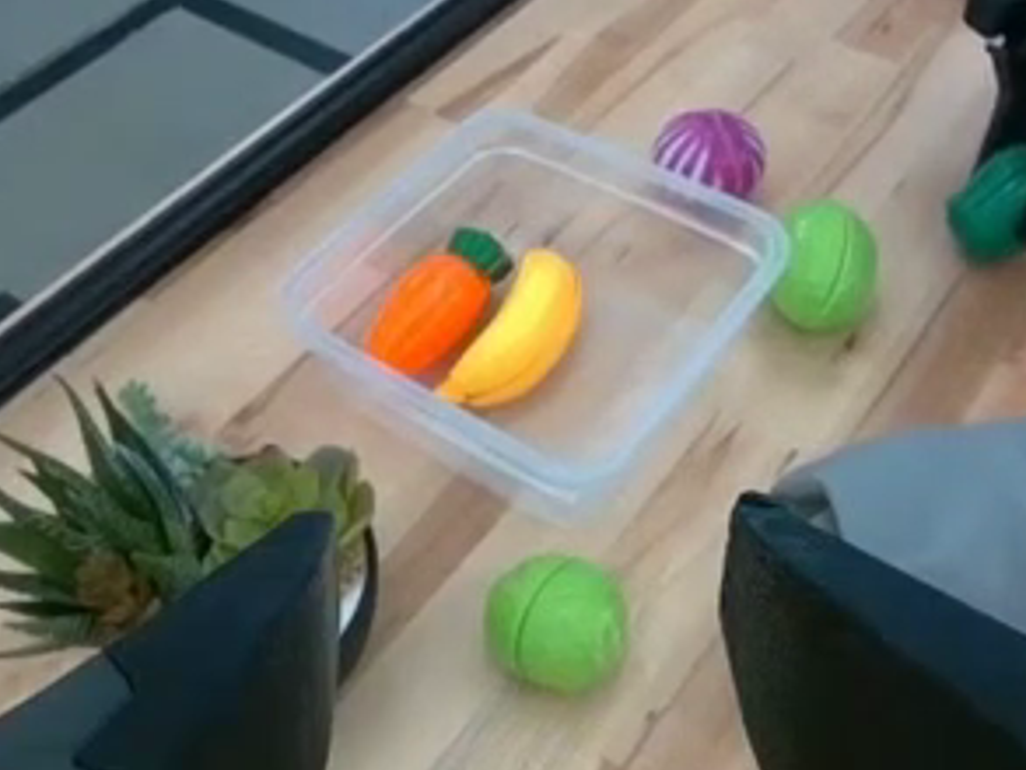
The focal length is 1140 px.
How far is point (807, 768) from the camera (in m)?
0.09
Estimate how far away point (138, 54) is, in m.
2.20
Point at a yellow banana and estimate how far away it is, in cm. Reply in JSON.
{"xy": [516, 327], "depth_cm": 50.3}
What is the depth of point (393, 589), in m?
0.46
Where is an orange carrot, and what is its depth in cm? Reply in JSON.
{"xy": [432, 302], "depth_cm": 51.0}
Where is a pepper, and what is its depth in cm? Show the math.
Pixel: (999, 204)
Edge pixels: (973, 261), (1013, 149)
Size in pixels = √((1013 - 973)² + (261 - 149)²) = 119 px
Actual size ≈ 5.5 cm
Depth = focal length × actual size / size in pixels = 1140 × 5.5 / 119 = 52.7 cm
